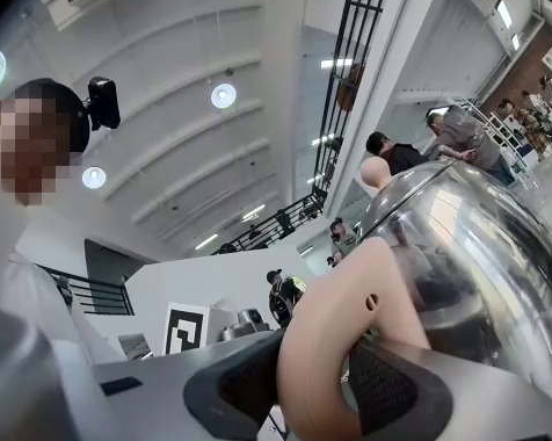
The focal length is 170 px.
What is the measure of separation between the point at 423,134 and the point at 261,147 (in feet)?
16.855

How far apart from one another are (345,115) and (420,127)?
7.084 feet

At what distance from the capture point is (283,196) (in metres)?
8.700

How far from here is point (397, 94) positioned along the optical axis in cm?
183.2

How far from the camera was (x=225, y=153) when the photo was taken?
5.959 metres

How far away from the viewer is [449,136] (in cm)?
98.4

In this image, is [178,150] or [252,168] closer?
[178,150]

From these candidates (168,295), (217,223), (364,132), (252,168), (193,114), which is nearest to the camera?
(364,132)

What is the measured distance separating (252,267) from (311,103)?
17.048ft

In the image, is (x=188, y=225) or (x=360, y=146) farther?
(x=188, y=225)

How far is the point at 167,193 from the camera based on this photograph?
5644 millimetres

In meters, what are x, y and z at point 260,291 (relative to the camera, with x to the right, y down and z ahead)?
(-0.335, 1.354, 3.226)

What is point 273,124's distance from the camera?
18.006 feet

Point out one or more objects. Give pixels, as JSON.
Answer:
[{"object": "handle", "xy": [332, 355]}]

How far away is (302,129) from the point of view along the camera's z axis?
5884mm

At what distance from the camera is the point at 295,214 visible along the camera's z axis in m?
6.390

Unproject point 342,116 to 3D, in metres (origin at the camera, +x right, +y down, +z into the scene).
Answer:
(1.265, -2.182, 3.220)

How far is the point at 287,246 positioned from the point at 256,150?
161.23 inches
